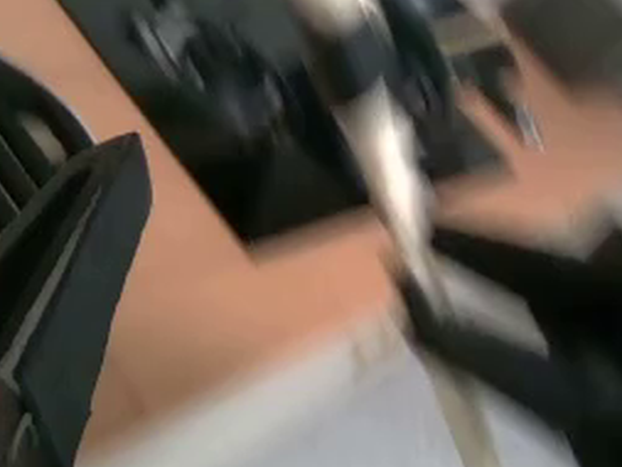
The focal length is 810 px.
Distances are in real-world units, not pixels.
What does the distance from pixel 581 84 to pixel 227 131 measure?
4.438 feet

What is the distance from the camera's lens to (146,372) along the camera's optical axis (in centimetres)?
57.4

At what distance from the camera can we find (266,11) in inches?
45.93

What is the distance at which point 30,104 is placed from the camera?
360 millimetres

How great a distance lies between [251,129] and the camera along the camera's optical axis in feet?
2.92

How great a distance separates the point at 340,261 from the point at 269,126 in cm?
18.9

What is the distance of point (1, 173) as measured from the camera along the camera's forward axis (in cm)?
31.9

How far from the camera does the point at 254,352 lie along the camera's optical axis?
660mm

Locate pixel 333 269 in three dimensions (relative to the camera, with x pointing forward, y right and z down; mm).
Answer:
(819, 25, 35)

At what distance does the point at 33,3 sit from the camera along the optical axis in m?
0.79

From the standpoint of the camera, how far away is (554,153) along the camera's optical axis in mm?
1541

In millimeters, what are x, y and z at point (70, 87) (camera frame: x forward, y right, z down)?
(730, -211, -131)

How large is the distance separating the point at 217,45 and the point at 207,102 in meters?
0.12

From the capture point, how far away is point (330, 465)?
1792 millimetres

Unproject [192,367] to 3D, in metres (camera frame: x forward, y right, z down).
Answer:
(0.604, -0.084, 0.097)
